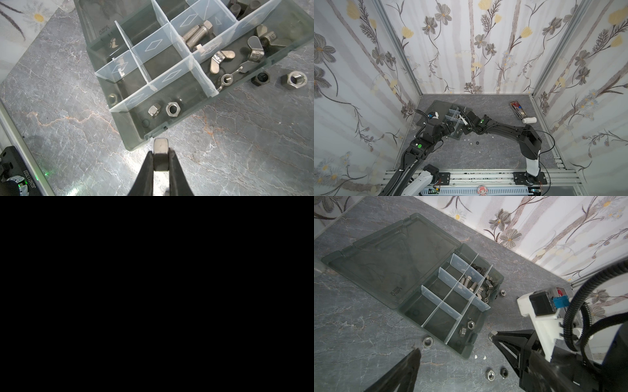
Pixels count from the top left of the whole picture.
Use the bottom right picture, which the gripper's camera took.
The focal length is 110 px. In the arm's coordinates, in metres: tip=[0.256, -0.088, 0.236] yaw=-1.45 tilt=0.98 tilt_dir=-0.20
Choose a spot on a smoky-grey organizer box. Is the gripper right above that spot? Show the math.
Smoky-grey organizer box: at (464, 349)
Spot straight below the gripper: (435, 350)
Gap right in the image ≈ 0.077 m
Gap up in the image ≈ 0.002 m
Image right, in the arm's axes = (cos(yaw), sin(yaw)) = (cos(-1.45), sin(-1.45)) = (0.121, -0.993)
Image up, in the arm's axes = (-sin(yaw), cos(yaw)) = (0.993, 0.121)
Move = gap right × image right + gap up × image up = 0.077 × (0.121, -0.993) + 0.002 × (0.993, 0.121) = (0.011, -0.076) m
Goal = tip + move = (0.256, -0.088) + (0.011, -0.076) = (0.267, -0.164) m
Distance to move = √(0.011² + (-0.076)²) = 0.077 m
Lined up (within 0.02 m)? 0.077 ≥ 0.02, so no
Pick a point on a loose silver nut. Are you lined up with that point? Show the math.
Loose silver nut: at (427, 341)
Spot straight below the gripper: (435, 350)
Gap right in the image ≈ -0.021 m
Gap up in the image ≈ 0.021 m
Image right, in the arm's axes = (cos(yaw), sin(yaw)) = (cos(-1.45), sin(-1.45)) = (0.121, -0.993)
Image up, in the arm's axes = (-sin(yaw), cos(yaw)) = (0.993, 0.121)
Move = gap right × image right + gap up × image up = -0.021 × (0.121, -0.993) + 0.021 × (0.993, 0.121) = (0.018, 0.023) m
Goal = tip + move = (0.256, -0.088) + (0.018, 0.023) = (0.274, -0.065) m
Distance to move = √(0.018² + 0.023²) = 0.029 m
Lined up (within 0.02 m)? 0.029 ≥ 0.02, so no
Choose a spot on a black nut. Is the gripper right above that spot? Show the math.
Black nut: at (504, 372)
Spot straight below the gripper: (435, 350)
Gap right in the image ≈ 0.209 m
Gap up in the image ≈ -0.059 m
Image right, in the arm's axes = (cos(yaw), sin(yaw)) = (cos(-1.45), sin(-1.45)) = (0.121, -0.993)
Image up, in the arm's axes = (-sin(yaw), cos(yaw)) = (0.993, 0.121)
Move = gap right × image right + gap up × image up = 0.209 × (0.121, -0.993) + (-0.059) × (0.993, 0.121) = (-0.033, -0.215) m
Goal = tip + move = (0.256, -0.088) + (-0.033, -0.215) = (0.223, -0.303) m
Distance to move = √((-0.033)² + (-0.215)²) = 0.218 m
Lined up (within 0.02 m)? 0.218 ≥ 0.02, so no
